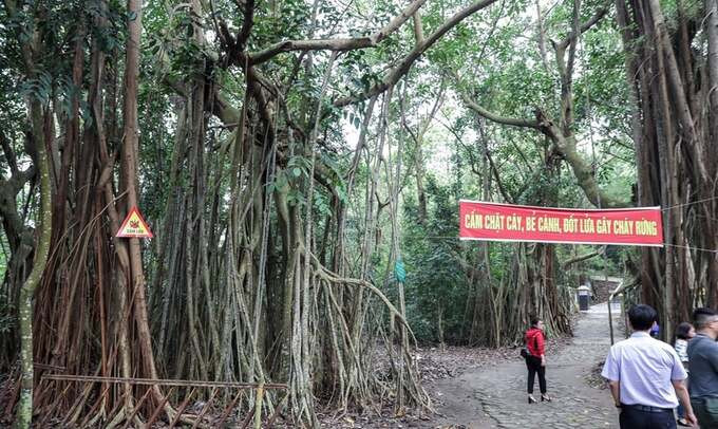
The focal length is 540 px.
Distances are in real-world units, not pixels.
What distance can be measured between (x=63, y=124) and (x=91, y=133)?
1395mm

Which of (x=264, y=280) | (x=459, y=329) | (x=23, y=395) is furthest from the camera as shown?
(x=459, y=329)

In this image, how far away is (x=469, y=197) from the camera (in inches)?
530

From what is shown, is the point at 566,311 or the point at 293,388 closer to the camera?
the point at 293,388

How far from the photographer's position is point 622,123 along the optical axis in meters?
8.81

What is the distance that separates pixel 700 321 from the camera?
287 centimetres

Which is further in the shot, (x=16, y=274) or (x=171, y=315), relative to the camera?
(x=16, y=274)

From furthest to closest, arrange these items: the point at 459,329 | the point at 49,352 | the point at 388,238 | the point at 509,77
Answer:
1. the point at 388,238
2. the point at 459,329
3. the point at 509,77
4. the point at 49,352

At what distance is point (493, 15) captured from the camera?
9211mm

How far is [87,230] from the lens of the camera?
14.2 ft

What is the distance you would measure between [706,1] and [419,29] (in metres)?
2.81

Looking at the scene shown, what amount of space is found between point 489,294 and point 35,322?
28.2 feet

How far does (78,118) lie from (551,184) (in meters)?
8.91

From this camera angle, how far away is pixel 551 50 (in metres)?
11.5

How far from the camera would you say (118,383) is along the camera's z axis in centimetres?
399

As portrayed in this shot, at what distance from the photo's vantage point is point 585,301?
746 inches

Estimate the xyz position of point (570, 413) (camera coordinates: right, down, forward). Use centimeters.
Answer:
(208, 196, 534)

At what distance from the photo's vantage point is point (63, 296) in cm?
428

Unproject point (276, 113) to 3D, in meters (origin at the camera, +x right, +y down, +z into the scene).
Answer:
(-0.79, -0.97, 5.20)

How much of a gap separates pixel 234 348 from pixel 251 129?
7.13 feet

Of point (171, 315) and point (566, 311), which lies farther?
point (566, 311)

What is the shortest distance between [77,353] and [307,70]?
11.3 feet

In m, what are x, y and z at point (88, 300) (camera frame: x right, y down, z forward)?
(-2.21, 0.70, 4.42)
